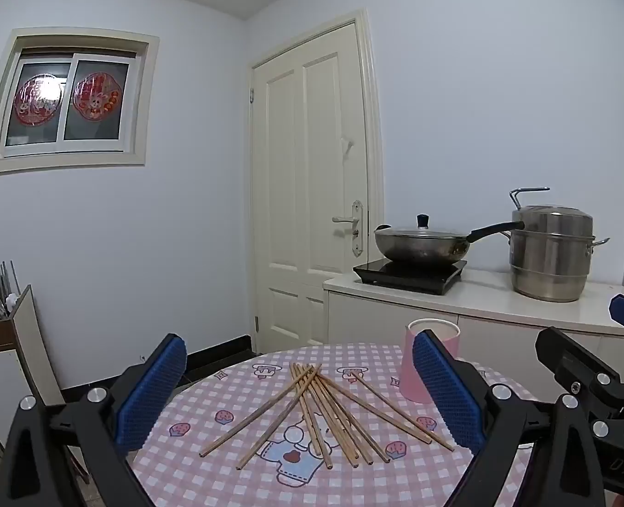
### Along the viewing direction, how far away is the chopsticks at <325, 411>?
1.1 feet.

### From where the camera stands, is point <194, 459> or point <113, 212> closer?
Point <194, 459>.

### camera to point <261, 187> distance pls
5.6 feet.

